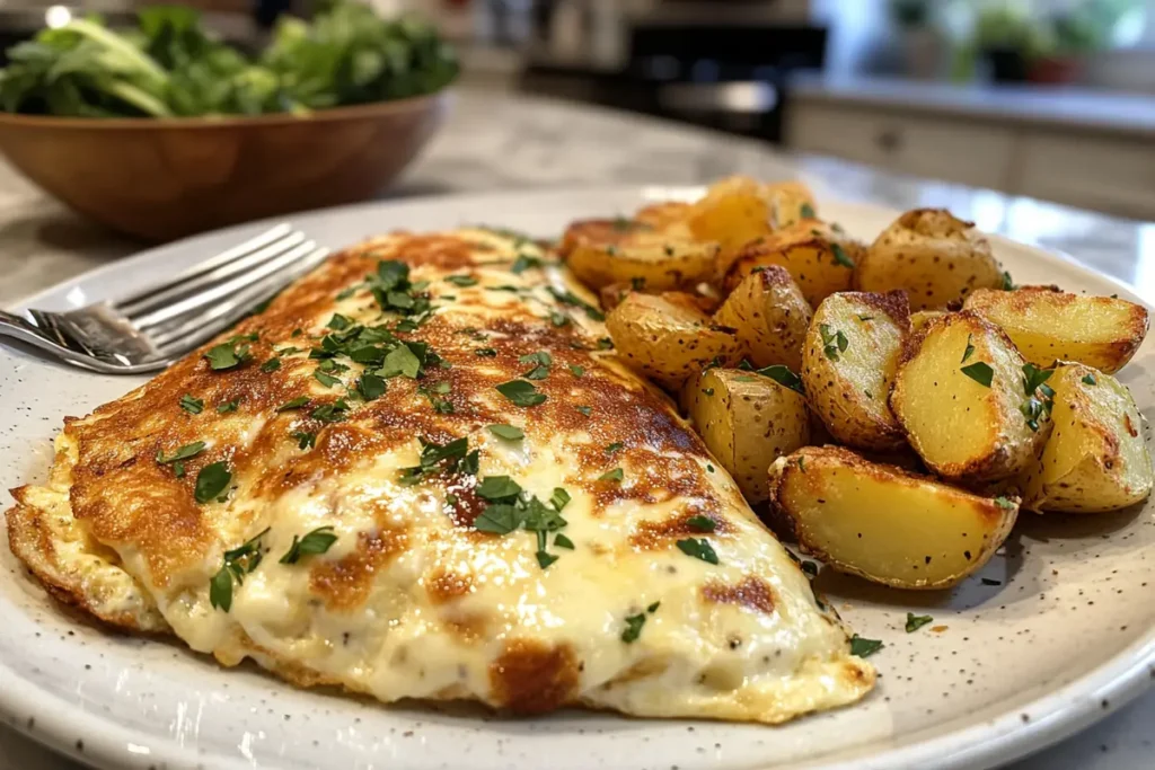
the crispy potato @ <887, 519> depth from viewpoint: 226 millimetres
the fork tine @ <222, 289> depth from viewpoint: 339 millimetres
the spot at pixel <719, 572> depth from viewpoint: 213 millimetres
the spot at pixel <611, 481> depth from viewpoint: 229 millimetres
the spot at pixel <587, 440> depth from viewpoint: 239 millimetres
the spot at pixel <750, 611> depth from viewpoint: 208 millimetres
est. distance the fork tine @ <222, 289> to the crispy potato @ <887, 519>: 190 millimetres
